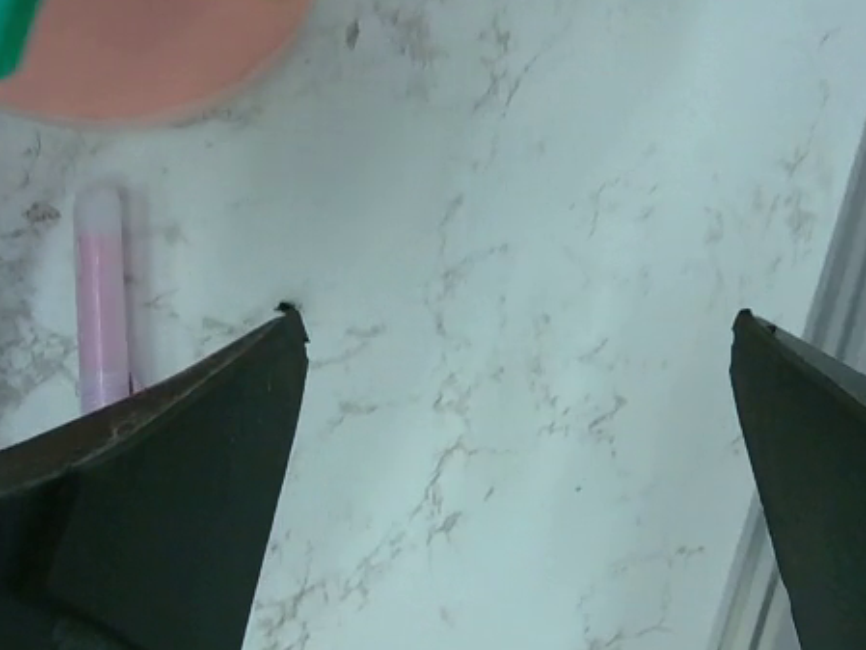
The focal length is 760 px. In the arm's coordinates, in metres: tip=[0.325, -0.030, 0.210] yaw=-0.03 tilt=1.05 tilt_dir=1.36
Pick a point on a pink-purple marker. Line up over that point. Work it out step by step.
Pink-purple marker: pixel (107, 382)
Going straight down, the gripper lands at: (384, 348)
Offset right in the image: about -0.108 m
Offset up in the image: about -0.013 m
Image right, in the arm's axes = (cos(yaw), sin(yaw)) = (cos(-0.03), sin(-0.03)) = (1.000, -0.030)
Image up, in the arm's axes = (-sin(yaw), cos(yaw)) = (0.030, 1.000)
Move = offset right * image right + offset up * image up = -0.108 * (1.000, -0.030) + (-0.013) * (0.030, 1.000) = (-0.108, -0.010) m
Target = tip + move = (0.325, -0.030) + (-0.108, -0.010) = (0.217, -0.040) m
Distance to move = sqrt((-0.108)^2 + (-0.010)^2) = 0.108 m
Lined up already (within 0.02 m)? 0.108 >= 0.02, so no
